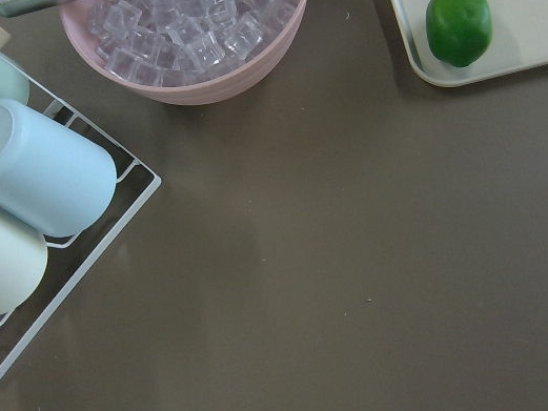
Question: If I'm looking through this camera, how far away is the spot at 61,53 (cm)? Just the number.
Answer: 47.9

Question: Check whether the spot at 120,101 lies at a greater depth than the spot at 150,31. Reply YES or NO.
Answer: YES

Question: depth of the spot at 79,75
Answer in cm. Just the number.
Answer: 47.0

